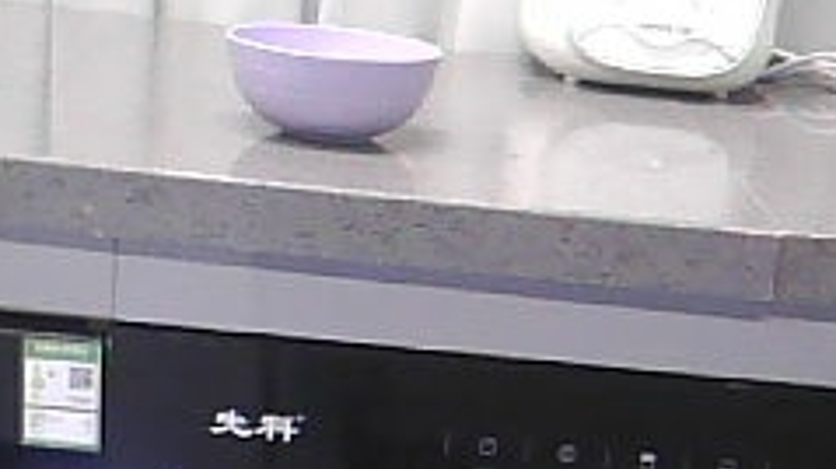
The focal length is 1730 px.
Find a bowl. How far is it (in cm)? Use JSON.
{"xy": [323, 82], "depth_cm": 102.2}
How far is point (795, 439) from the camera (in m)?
1.009
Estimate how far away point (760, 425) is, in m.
1.006
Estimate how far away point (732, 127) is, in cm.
128.6
